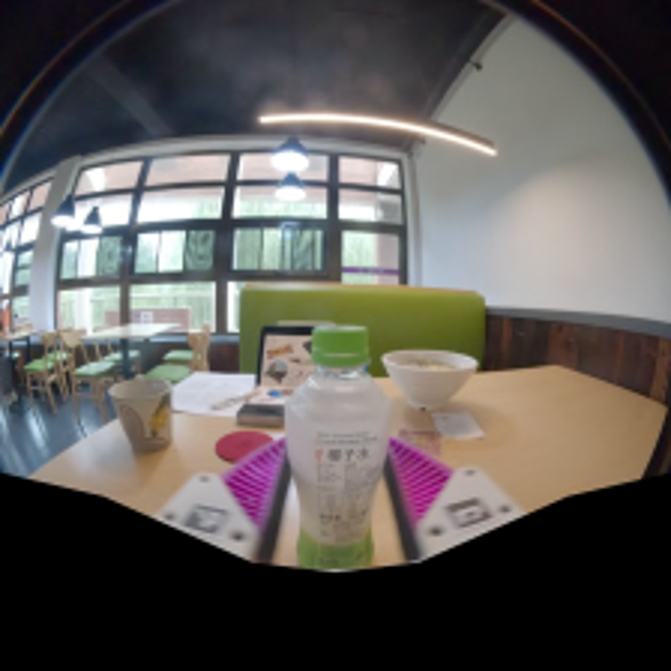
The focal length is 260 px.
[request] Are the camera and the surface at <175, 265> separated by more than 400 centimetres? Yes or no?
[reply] no
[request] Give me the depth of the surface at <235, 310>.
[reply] Roughly 301.1 centimetres from the viewpoint.
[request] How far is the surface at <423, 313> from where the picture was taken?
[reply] I'd say 127.3 centimetres.
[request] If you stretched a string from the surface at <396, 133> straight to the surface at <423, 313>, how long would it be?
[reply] approx 271.8 centimetres
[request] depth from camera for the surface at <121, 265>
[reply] Close to 243.0 centimetres.
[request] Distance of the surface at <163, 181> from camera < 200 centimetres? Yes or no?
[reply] no
